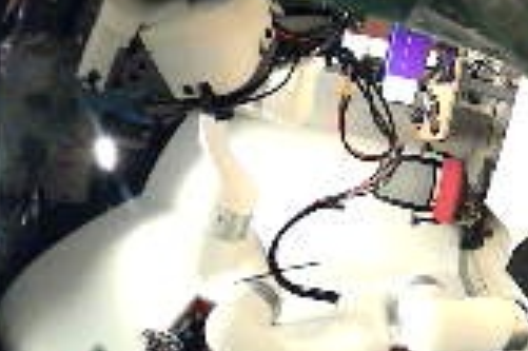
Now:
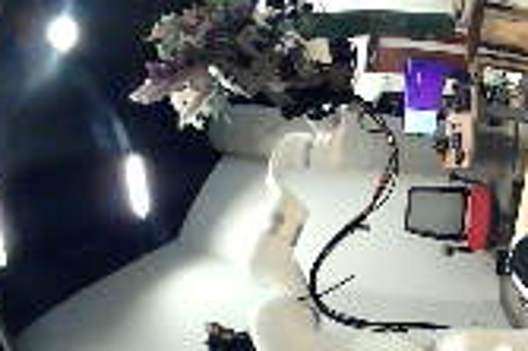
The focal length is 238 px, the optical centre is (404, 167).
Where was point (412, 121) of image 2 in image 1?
[391, 88]
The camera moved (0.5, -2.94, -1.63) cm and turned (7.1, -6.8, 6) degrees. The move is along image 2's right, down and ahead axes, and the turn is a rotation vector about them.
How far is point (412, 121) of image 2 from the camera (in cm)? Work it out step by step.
Match in image 1: (391, 88)
Lens distortion: small
Corrected for the turn = (391, 88) rotated by (-7.1, 6.8, -6) degrees = (413, 120)
Shift in x = 413 - 412 = 1 px, too small to triangulate
Estimated depth ≈ 224.1 cm
